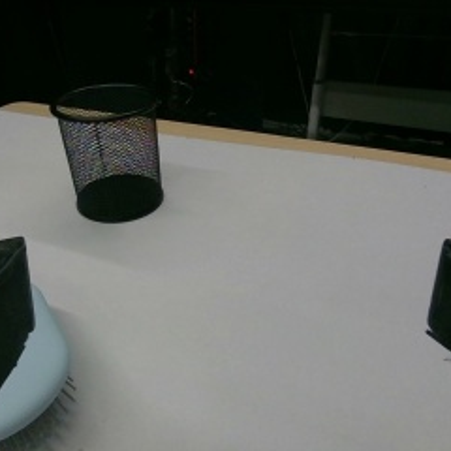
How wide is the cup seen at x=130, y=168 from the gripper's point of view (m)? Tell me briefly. The cup seen at x=130, y=168: about 0.075 metres.
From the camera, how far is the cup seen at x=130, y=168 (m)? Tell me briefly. Its depth is about 0.338 metres.
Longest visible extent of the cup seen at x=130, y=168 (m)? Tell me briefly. I'd guess 0.127 metres.
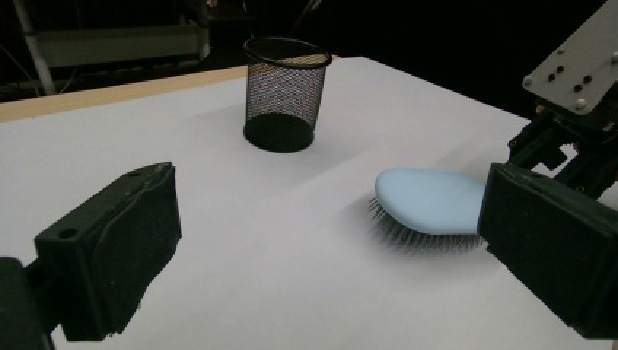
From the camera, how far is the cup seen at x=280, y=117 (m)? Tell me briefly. Its depth is about 0.322 metres.
